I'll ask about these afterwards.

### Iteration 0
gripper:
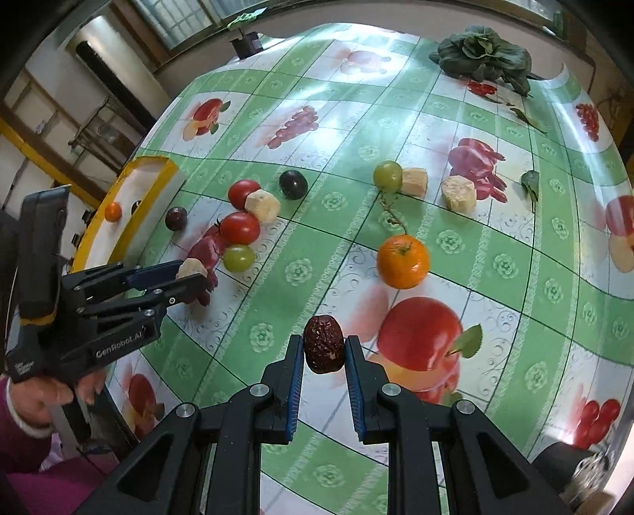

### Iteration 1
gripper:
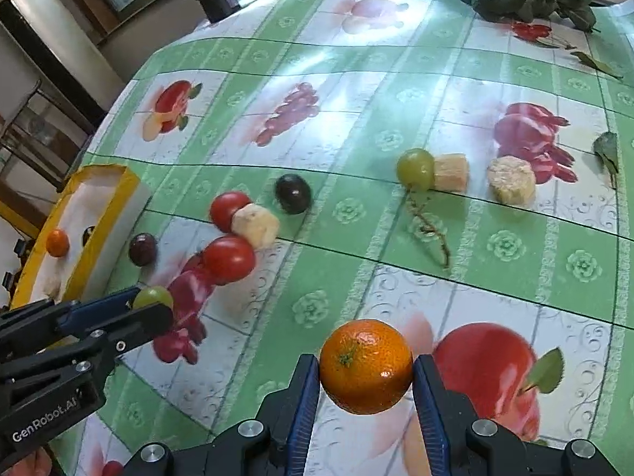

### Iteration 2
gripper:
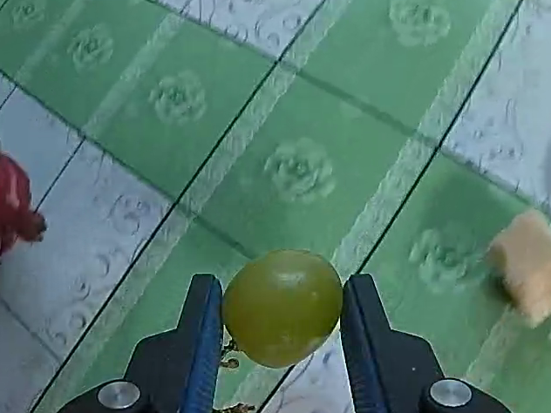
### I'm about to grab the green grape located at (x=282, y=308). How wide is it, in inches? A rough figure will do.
1 inch

